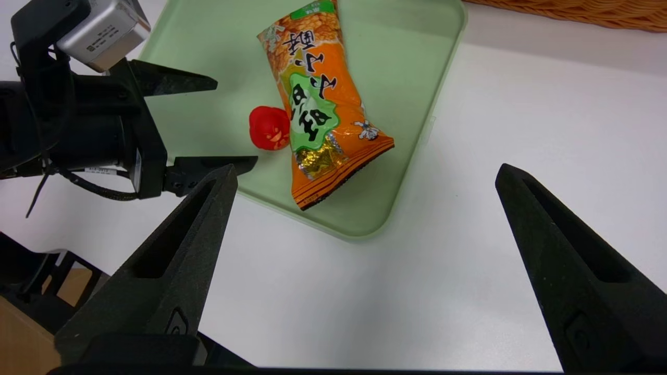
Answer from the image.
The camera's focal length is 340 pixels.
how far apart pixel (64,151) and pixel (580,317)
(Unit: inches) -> Roughly 10.7 in
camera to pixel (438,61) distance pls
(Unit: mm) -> Roughly 338 mm
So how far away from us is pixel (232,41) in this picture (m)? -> Roughly 0.416 m
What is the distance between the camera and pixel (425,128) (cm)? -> Roughly 32.2 cm
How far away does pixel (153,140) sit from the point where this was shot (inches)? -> Roughly 8.9 in
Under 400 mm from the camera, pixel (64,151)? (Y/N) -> Y
